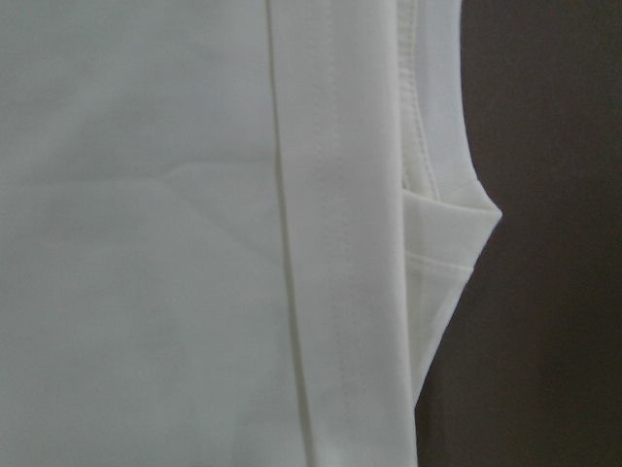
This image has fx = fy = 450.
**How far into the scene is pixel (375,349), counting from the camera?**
About 16.0 cm from the camera.

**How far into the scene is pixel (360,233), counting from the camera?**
About 15.8 cm from the camera.

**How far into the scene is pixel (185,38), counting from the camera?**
About 14.1 cm from the camera.

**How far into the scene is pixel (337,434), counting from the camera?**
About 15.9 cm from the camera.

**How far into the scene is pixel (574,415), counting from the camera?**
About 17.7 cm from the camera.

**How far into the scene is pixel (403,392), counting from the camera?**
About 16.2 cm from the camera.

